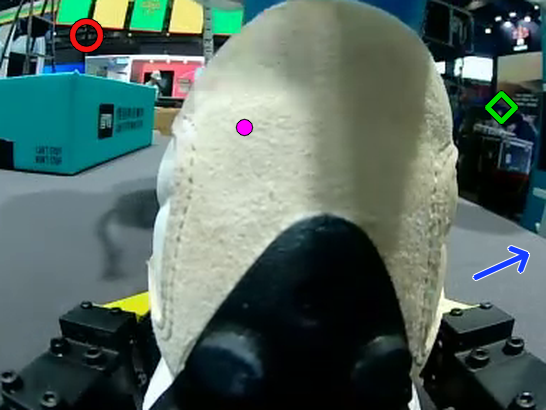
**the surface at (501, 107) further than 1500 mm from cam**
yes

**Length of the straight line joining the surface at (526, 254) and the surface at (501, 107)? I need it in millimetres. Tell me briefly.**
4523 mm

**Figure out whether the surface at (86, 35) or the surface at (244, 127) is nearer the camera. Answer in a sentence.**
The surface at (244, 127) is in front.

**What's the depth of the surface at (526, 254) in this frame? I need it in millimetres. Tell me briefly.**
225 mm, roughly.

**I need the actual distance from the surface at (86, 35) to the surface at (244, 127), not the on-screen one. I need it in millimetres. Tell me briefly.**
Roughly 5983 mm.

